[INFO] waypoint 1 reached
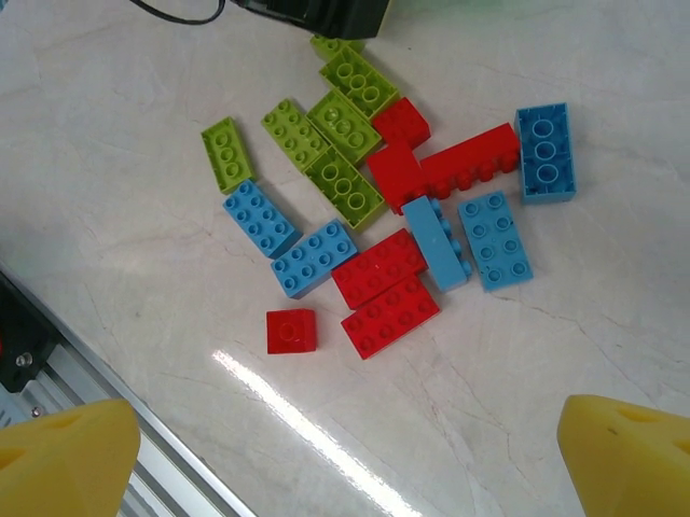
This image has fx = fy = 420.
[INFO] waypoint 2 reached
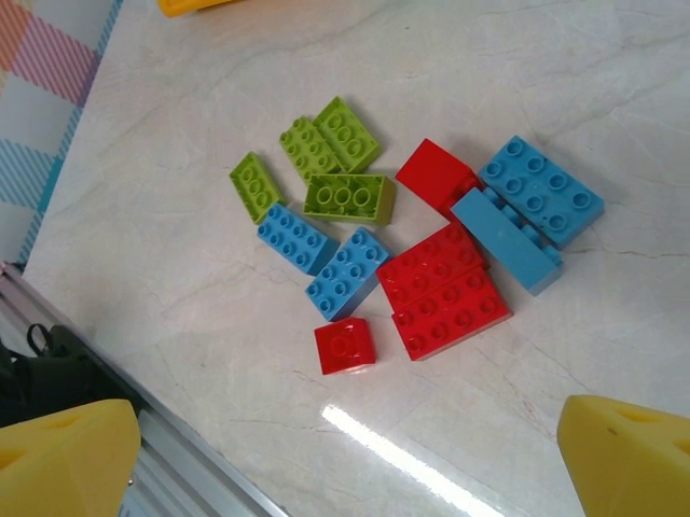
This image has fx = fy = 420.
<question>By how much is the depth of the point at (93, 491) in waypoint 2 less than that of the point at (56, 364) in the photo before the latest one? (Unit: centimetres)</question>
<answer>31.6</answer>
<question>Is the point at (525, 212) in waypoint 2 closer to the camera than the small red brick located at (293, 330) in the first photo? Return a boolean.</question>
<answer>True</answer>
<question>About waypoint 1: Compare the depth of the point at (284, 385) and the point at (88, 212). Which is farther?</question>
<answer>point at (88, 212)</answer>
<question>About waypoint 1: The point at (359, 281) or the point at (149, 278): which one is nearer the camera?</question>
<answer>point at (359, 281)</answer>
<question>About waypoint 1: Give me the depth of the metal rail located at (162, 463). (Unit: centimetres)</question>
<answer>34.6</answer>
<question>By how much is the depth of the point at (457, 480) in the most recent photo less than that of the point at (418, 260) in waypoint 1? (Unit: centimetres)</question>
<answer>4.9</answer>
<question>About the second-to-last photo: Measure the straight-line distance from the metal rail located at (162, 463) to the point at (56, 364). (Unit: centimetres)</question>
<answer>14.7</answer>
